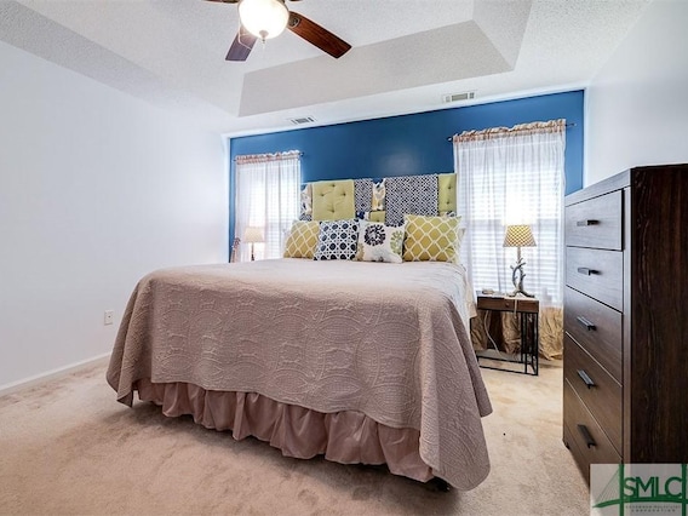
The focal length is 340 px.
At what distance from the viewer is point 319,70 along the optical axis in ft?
10.2

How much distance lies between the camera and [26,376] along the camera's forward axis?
2271mm

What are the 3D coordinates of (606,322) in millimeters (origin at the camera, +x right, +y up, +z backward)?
(905, -225, -1217)

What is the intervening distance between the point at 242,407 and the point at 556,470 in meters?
1.47

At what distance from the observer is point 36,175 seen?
2337 millimetres

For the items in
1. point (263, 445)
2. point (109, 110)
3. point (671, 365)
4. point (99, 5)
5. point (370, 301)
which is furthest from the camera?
point (109, 110)

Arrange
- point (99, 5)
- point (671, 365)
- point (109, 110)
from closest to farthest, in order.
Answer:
point (671, 365) < point (99, 5) < point (109, 110)

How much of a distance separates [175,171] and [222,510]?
3.33 m

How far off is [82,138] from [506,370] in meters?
3.94

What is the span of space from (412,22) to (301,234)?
6.45ft

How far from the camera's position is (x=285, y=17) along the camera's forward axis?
1.71 m

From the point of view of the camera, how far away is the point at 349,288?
147 cm

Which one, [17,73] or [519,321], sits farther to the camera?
[519,321]

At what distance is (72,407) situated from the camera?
1.98 m

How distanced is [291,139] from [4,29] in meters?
2.58

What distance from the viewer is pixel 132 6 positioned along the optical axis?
2.31 m

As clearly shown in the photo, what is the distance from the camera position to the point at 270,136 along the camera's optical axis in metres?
4.24

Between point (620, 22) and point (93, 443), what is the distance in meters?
3.86

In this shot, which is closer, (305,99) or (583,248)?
(583,248)

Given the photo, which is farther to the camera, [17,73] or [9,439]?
[17,73]

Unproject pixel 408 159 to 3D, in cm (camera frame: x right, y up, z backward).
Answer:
(68, 105, -362)

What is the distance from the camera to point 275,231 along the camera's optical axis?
4.17m

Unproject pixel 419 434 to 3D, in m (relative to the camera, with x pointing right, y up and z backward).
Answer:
(0.29, -0.68, -1.31)
